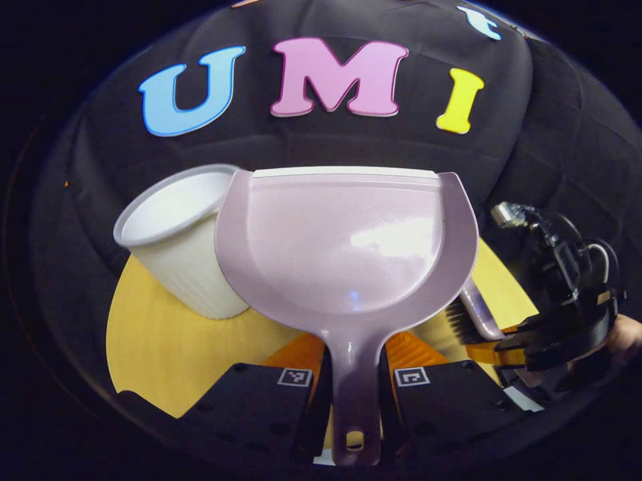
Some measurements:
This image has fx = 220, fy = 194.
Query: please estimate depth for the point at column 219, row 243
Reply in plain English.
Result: The point at column 219, row 243 appears at a camera distance of 13.8 centimetres.
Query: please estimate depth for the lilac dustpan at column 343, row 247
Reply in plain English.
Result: The lilac dustpan at column 343, row 247 appears at a camera distance of 15.4 centimetres.
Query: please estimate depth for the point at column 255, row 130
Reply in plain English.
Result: The point at column 255, row 130 appears at a camera distance of 47.6 centimetres.
